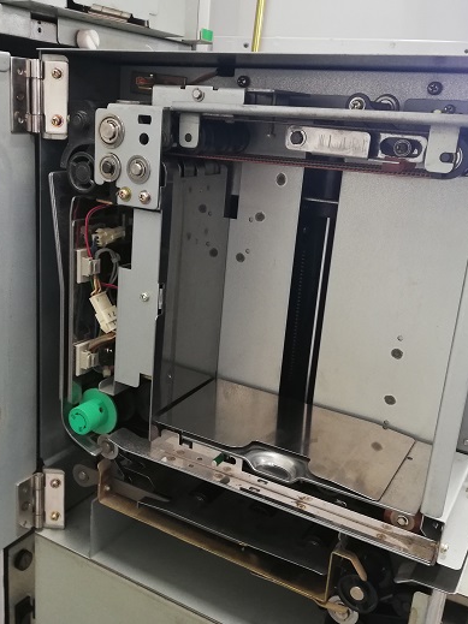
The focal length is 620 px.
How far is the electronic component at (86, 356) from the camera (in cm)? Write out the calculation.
Edge pixels: (85, 341), (85, 374)
Real span ~ 2.6 cm
Span in pixels = 374 - 341 = 33 px
Depth = focal length * real span / span in pixels = 620 * 2.6 / 33 = 48.8 cm
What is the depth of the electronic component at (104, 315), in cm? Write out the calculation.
Edge pixels: (98, 292), (112, 333)
Real span ~ 3.3 cm
Span in pixels = sqrt((112 - 98)**2 + (333 - 292)**2) = 43 px
Depth = focal length * real span / span in pixels = 620 * 3.3 / 43 = 47.6 cm
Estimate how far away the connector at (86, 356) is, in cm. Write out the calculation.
Edge pixels: (85, 340), (85, 373)
Real span ~ 2.6 cm
Span in pixels = 373 - 340 = 33 px
Depth = focal length * real span / span in pixels = 620 * 2.6 / 33 = 48.8 cm
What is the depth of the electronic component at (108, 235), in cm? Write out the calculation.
Edge pixels: (91, 237), (125, 235)
Real span ~ 2.5 cm
Span in pixels = sqrt((125 - 91)**2 + (237 - 235)**2) = 34 px
Depth = focal length * real span / span in pixels = 620 * 2.5 / 34 = 45.6 cm
